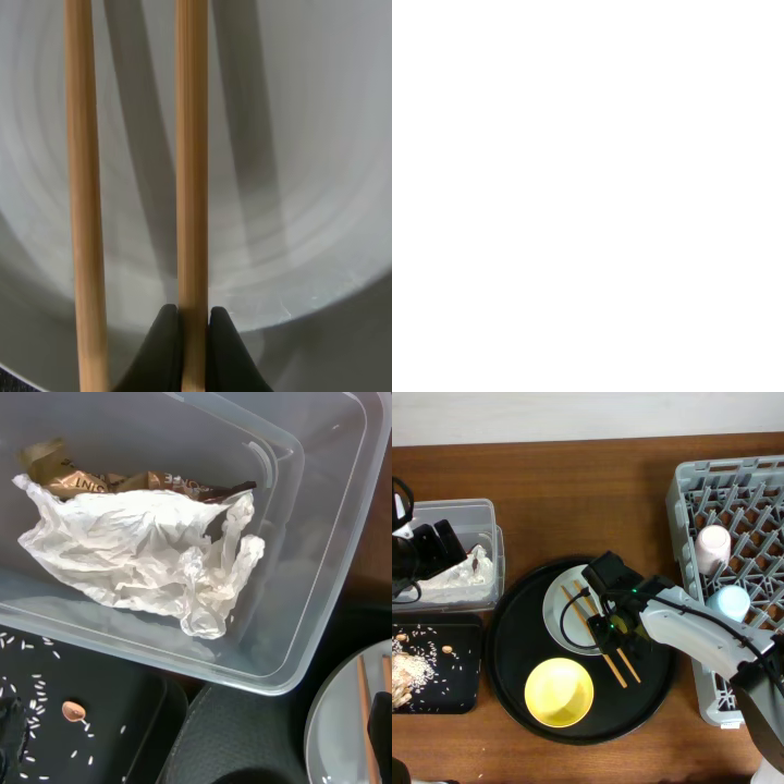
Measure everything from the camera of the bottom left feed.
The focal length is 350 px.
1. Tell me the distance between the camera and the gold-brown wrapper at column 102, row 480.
22.7cm.
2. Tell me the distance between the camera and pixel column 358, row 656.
31.0cm.
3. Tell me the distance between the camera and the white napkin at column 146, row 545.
24.7cm.
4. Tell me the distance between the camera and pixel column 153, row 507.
23.5cm.
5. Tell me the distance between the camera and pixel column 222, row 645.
27.8cm.
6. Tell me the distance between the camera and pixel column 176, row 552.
24.9cm.
